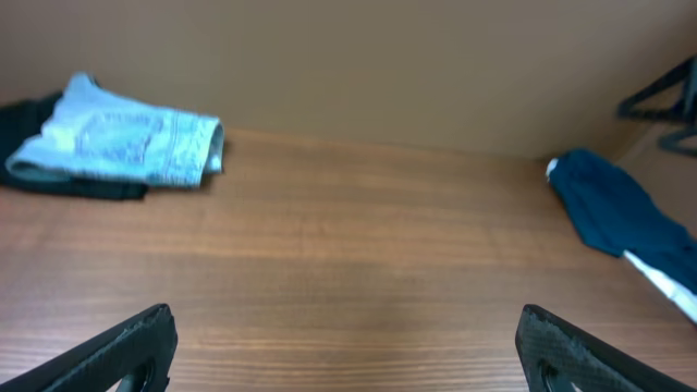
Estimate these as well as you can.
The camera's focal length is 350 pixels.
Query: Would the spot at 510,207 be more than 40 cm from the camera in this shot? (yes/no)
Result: yes
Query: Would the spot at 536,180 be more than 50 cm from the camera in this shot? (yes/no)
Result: yes
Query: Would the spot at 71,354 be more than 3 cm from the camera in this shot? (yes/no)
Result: yes
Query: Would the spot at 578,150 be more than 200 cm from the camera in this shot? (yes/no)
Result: no
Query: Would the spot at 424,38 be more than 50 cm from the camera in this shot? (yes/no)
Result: yes
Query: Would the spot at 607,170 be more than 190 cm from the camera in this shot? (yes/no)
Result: no
